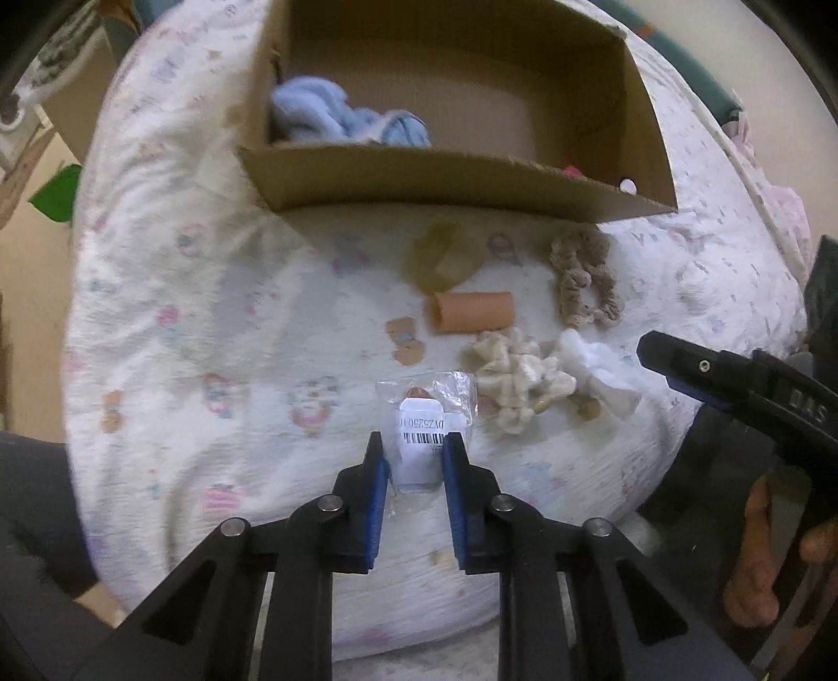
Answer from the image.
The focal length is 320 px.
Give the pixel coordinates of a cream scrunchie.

[516, 379]

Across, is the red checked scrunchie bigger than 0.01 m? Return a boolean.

red checked scrunchie not visible

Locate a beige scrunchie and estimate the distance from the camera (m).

[584, 283], 0.198 m

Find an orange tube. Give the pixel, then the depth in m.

[474, 311], 0.188 m

